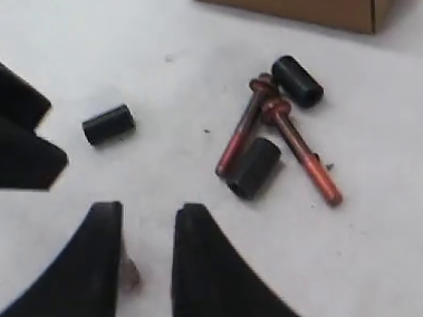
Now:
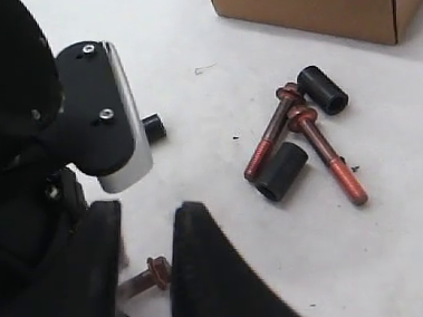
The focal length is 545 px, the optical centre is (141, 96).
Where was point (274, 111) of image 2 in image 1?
[247, 103]
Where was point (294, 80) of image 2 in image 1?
[268, 71]
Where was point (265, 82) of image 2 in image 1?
[238, 70]
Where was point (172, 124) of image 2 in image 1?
[141, 115]
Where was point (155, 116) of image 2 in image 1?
[123, 106]
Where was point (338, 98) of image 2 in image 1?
[313, 91]
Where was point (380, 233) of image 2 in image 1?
[353, 235]
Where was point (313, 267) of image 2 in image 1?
[284, 270]
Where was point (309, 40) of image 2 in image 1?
[284, 28]
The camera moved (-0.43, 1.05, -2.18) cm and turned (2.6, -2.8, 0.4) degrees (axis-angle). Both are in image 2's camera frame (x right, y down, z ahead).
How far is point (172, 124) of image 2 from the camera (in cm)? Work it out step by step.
In image 1: (141, 115)
Lens distortion: small
Corrected for the turn = (141, 115) rotated by (-2.6, 2.8, -0.4) degrees = (168, 140)
Shift in y = 140 - 124 = 16 px
Pixels from centre = 140 - 96 = 44 px
Depth = (focal length · move down - pixels from centre · move ahead) / shift = (545 · 1.05 - 44 · (-2.18)) / 16 = (572.25 - (-95.92)) / 16 = 668.17 / 16 = 41.8 cm
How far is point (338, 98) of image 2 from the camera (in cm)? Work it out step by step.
In image 1: (313, 91)
Lens distortion: small
Corrected for the turn = (313, 91) rotated by (-2.6, 2.8, -0.4) degrees = (343, 115)
Shift in y = 115 - 98 = 17 px
Pixels from centre = 115 - 96 = 19 px
Depth = (focal length · move down - pixels from centre · move ahead) / shift = (545 · 1.05 - 19 · (-2.18)) / 17 = (572.25 - (-41.42)) / 17 = 613.67 / 17 = 36.1 cm
